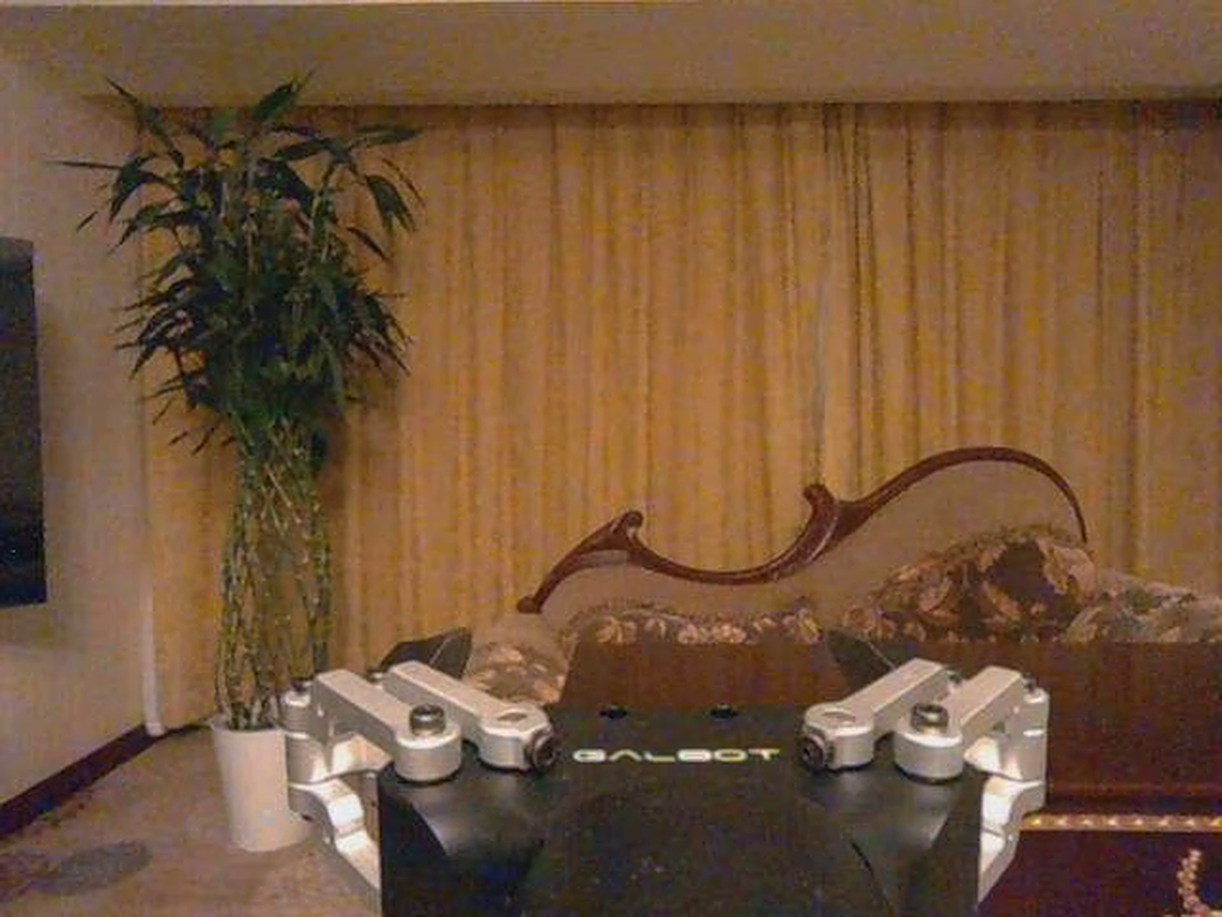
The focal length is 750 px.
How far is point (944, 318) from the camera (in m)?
2.773
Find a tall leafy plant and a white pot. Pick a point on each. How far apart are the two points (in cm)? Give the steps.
Tall leafy plant: pixel (264, 323), depth ≈ 200.2 cm
White pot: pixel (264, 822), depth ≈ 203.8 cm
Gap across the image ≈ 135.8 cm
Depth gap = 203.8 − 200.2 = 3.6 cm
Distance = √(gap across the image² + depth gap²) = √(135.8² + 3.6²) = 135.8 cm
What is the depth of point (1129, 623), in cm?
164.3
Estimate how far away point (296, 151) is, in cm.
214.9
